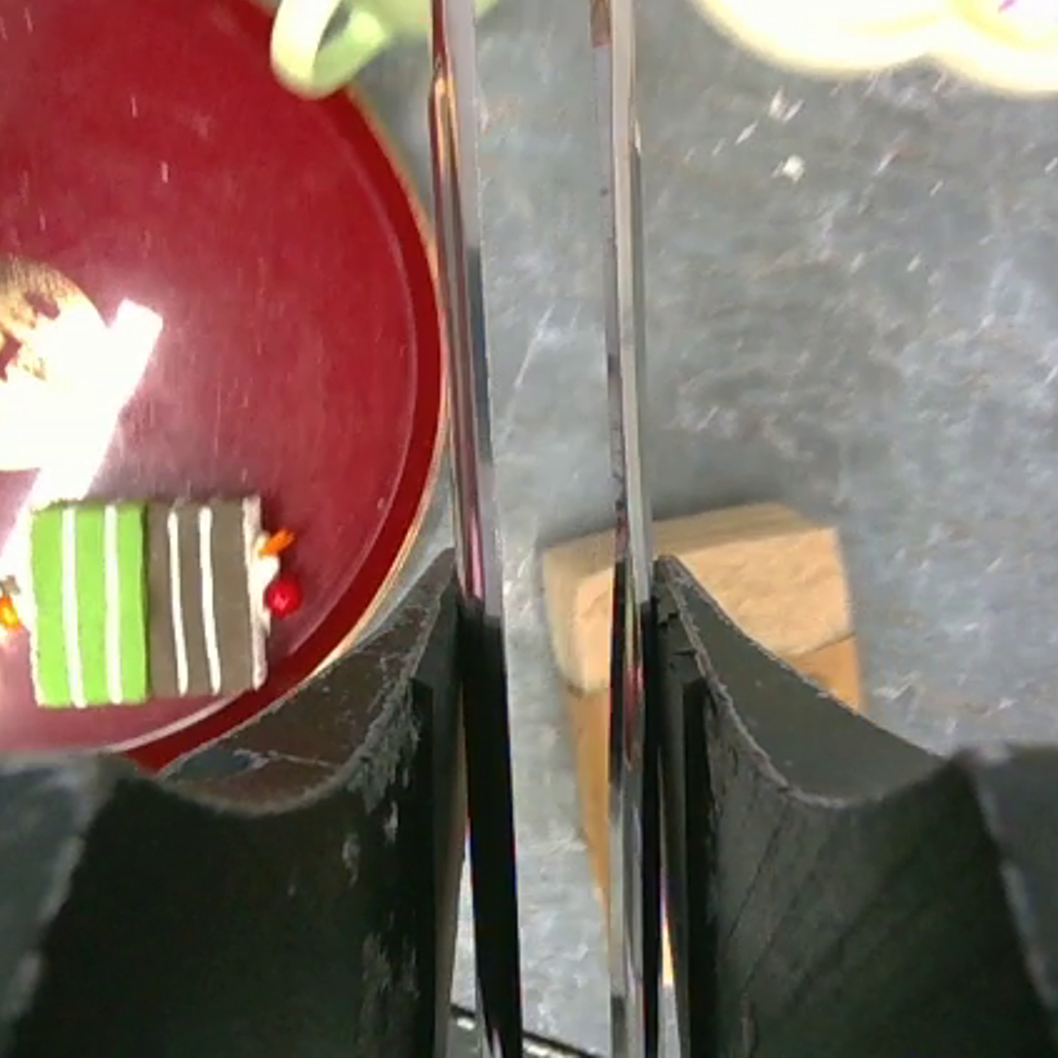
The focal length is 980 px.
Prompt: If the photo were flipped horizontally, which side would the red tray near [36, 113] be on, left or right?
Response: right

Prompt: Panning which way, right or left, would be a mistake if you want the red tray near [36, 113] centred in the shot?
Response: right

